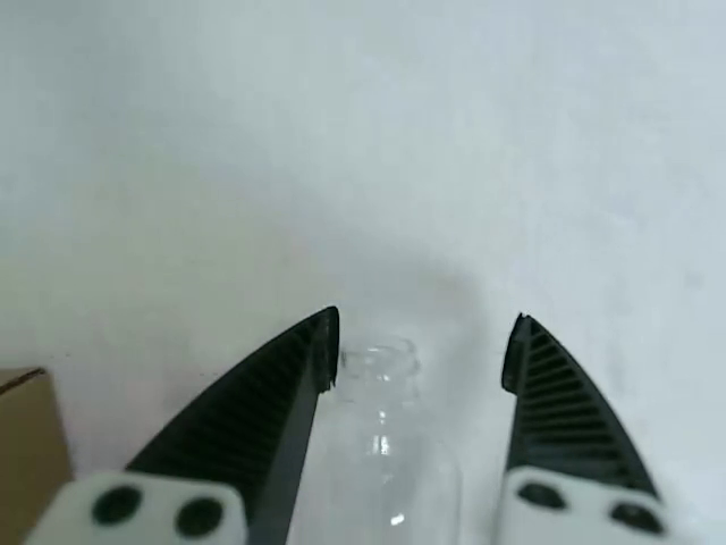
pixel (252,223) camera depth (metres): 0.154
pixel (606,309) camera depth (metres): 0.152
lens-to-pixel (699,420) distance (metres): 0.155
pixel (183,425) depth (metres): 0.095
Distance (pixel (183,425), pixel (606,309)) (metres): 0.121
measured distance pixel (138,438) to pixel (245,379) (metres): 0.080
